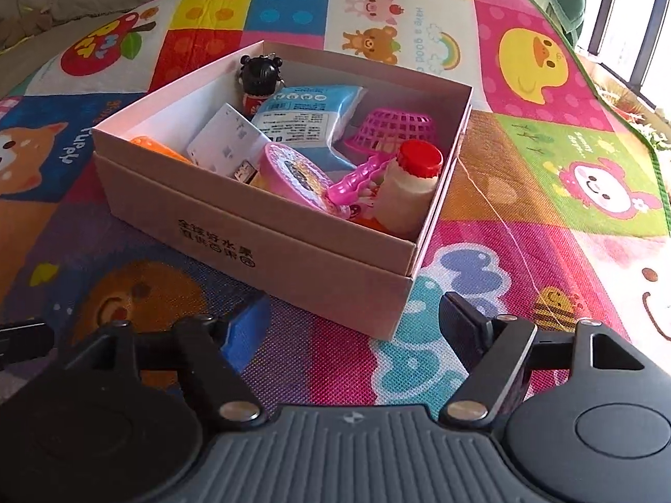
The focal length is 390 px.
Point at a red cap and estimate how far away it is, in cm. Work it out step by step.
Location: (418, 158)
Edge pixels: (399, 150), (442, 167)
Span in the image = √((442 − 399)² + (167 − 150)²) = 46 px
Real span ≈ 2.1 cm
Distance from the camera = focal length × real span / span in the image = 390 × 2.1 / 46 = 17.8 cm
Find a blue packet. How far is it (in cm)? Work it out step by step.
Location: (303, 118)
Edge pixels: (253, 119), (343, 131)
Span in the image = √((343 − 253)² + (131 − 119)²) = 91 px
Real span ≈ 6.5 cm
Distance from the camera = focal length × real span / span in the image = 390 × 6.5 / 91 = 27.9 cm
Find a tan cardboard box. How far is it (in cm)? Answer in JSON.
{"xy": [347, 272], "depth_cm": 16.4}
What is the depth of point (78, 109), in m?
0.344
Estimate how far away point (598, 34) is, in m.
2.459
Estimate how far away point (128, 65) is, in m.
0.385
